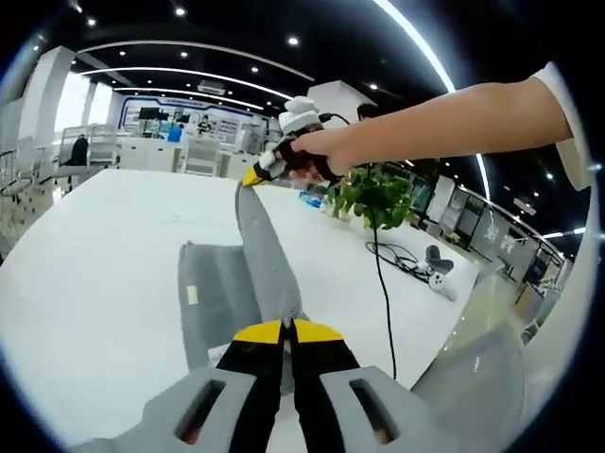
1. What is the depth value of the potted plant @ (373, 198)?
Roughly 0.77 m from the viewpoint.
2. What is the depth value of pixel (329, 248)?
Roughly 0.63 m from the viewpoint.
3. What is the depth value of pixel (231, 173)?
Roughly 2.65 m from the viewpoint.
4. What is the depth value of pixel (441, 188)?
Roughly 5.36 m from the viewpoint.
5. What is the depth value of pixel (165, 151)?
Roughly 2.04 m from the viewpoint.
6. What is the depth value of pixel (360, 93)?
Roughly 3.09 m from the viewpoint.
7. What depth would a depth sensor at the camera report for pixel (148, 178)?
Somewhere near 0.71 m.
